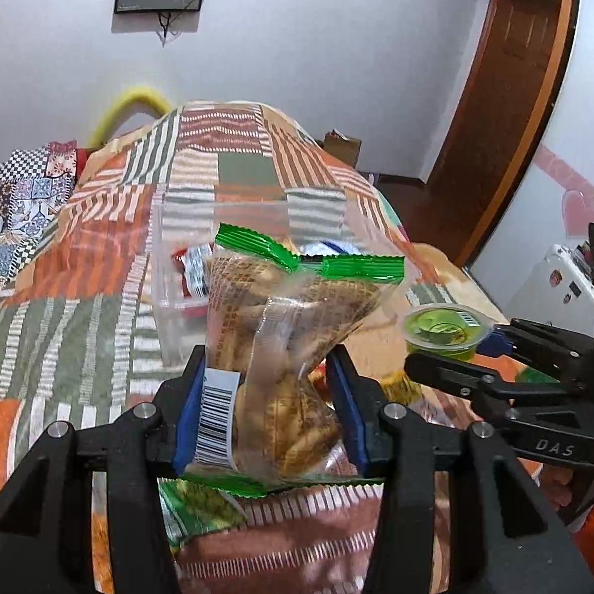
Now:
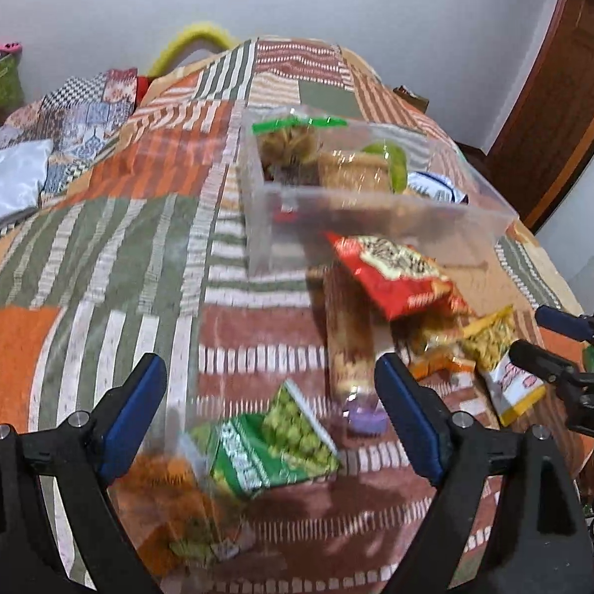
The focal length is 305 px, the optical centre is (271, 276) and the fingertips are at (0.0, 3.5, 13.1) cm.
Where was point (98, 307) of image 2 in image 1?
[48, 401]
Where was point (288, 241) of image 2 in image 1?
[194, 332]
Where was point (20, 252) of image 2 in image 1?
out of view
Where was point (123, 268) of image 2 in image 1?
[64, 365]
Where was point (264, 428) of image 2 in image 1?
[178, 492]
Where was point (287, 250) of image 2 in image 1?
[194, 340]
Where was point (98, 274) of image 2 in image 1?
[45, 373]
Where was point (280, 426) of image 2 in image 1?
[190, 491]
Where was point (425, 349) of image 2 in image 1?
[323, 416]
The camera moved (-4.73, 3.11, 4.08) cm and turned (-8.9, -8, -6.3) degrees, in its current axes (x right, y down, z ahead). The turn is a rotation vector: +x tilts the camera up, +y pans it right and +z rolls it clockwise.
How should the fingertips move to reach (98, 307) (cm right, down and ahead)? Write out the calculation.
Match in image 1: (48, 401)
Lens distortion: too large to triangulate
Depth ≈ 18.7 cm
Right of the camera ≈ -12.1 cm
Down from the camera ≈ 2.2 cm
From the fingertips = (right, down, depth) - fingertips = (-12.1, 2.2, 18.7) - (0.0, 3.5, 13.1) = (-12.1, -1.3, 5.6) cm
If I closed now, would that point be between the fingertips? no
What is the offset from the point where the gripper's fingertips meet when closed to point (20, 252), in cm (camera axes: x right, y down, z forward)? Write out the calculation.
Match in image 1: out of view, so can't triangulate
Depth ≈ 21.6 cm
Right of the camera ≈ -24.1 cm
Down from the camera ≈ -2.2 cm
From the fingertips = (right, down, depth) - fingertips = (-24.1, -2.2, 21.6) - (0.0, 3.5, 13.1) = (-24.1, -5.7, 8.5) cm
If I closed now, would that point be between the fingertips? no
